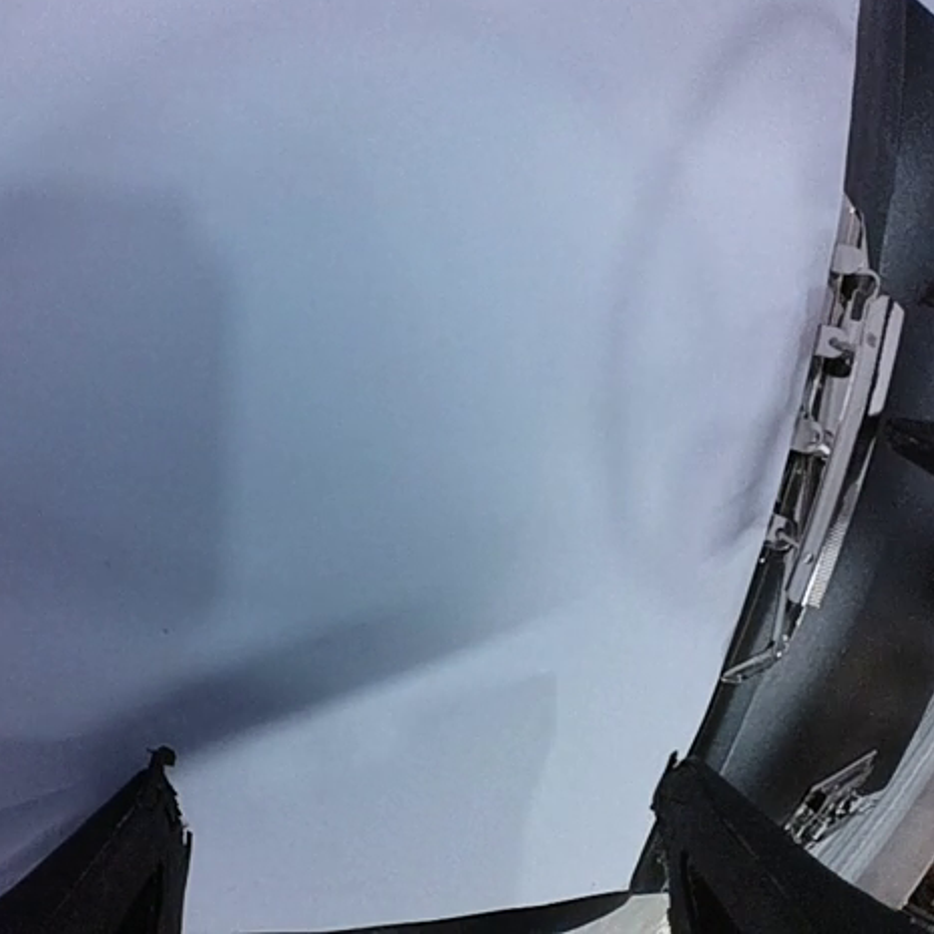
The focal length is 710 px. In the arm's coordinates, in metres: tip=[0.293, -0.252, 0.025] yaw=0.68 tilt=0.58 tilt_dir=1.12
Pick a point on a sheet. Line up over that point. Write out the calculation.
Sheet: at (284, 360)
Spot straight below the gripper: (357, 741)
Error right in the image: about -0.008 m
Error up in the image: about 0.062 m
Image right, in the arm's axes = (cos(yaw), sin(yaw)) = (cos(0.68), sin(0.68)) = (0.778, 0.629)
Image up, in the arm's axes = (-sin(yaw), cos(yaw)) = (-0.629, 0.778)
Move = error right * image right + error up * image up = -0.008 * (0.778, 0.629) + 0.062 * (-0.629, 0.778) = (-0.045, 0.043) m
Target = tip + move = (0.293, -0.252) + (-0.045, 0.043) = (0.248, -0.209) m
Distance to move = sqrt((-0.045)^2 + 0.043^2) = 0.062 m
Lined up before moving (within 0.02 m)? 0.062 >= 0.02, so no
